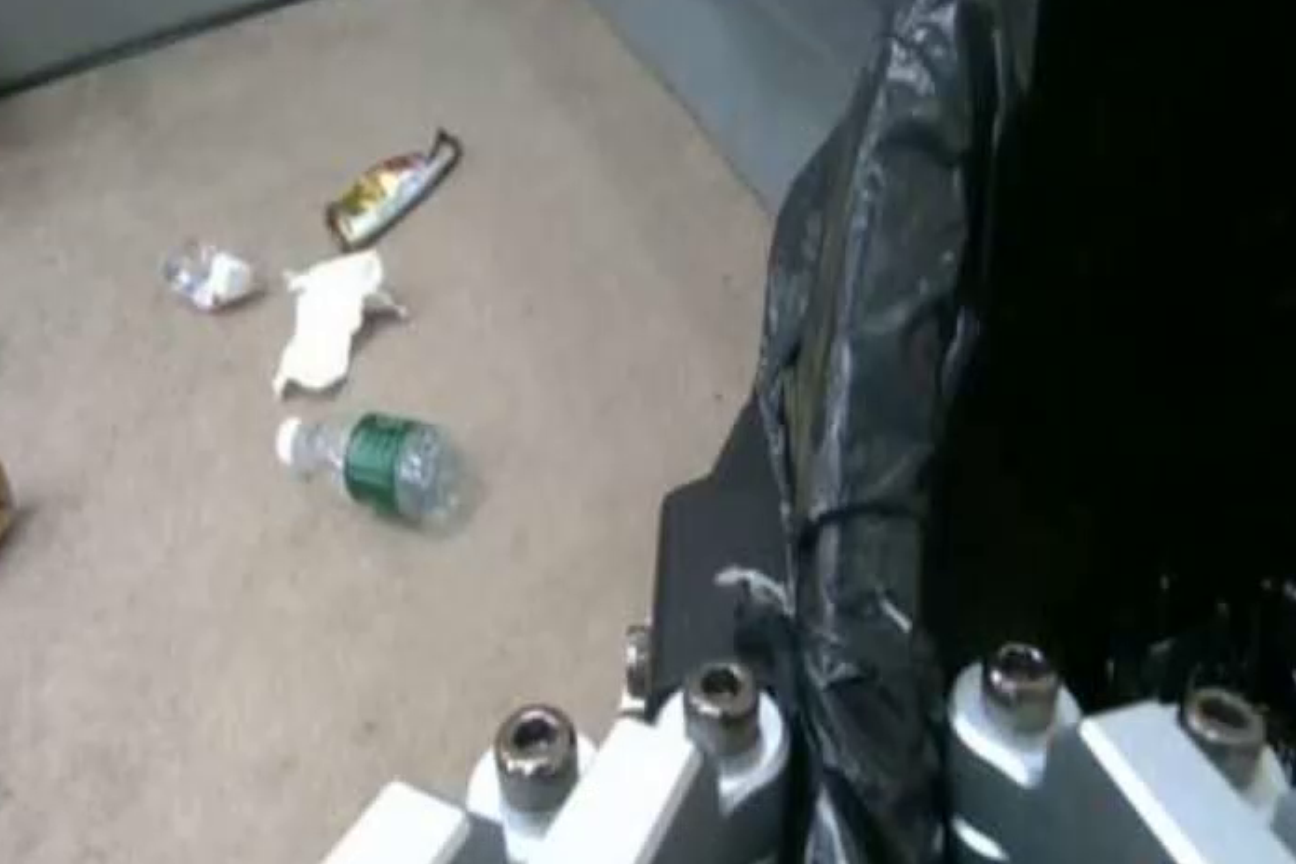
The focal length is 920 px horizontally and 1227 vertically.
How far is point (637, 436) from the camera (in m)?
0.766
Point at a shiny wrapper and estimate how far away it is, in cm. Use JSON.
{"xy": [390, 189], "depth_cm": 106.0}
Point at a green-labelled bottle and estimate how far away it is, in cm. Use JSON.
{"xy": [375, 466], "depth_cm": 70.8}
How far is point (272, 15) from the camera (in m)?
1.539
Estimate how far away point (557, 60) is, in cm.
125.9
